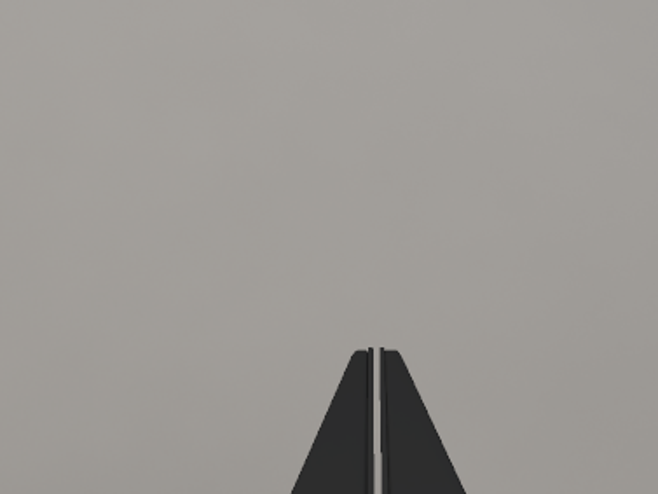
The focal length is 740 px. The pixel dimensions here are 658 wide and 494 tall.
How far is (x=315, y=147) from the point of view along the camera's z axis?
6.86 inches

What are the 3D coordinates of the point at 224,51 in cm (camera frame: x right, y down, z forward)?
(-2.5, -4.7, 18.1)

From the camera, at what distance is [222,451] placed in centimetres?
15.9

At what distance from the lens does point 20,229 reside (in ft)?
0.566

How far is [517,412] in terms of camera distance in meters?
0.158

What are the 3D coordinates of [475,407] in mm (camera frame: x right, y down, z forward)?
(32, 34, 158)

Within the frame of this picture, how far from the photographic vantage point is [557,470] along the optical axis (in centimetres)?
15.4

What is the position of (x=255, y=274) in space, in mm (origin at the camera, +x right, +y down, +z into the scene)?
(-16, 6, 168)

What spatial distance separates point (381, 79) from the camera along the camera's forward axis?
178 mm

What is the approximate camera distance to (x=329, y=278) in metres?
0.167

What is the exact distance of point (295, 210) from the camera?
17.1cm

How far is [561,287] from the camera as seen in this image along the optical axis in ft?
0.537
